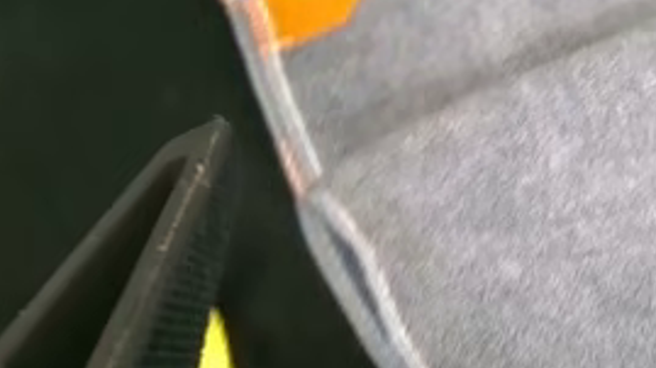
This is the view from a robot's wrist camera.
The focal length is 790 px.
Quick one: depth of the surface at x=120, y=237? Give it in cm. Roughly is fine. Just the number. 10
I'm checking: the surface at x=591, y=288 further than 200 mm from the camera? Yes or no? yes
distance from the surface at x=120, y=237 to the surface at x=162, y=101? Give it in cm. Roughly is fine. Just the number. 14
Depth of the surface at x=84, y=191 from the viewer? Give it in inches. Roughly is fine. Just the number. 9
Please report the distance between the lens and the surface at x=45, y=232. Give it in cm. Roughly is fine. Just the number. 23
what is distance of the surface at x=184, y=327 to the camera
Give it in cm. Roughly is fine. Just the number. 10
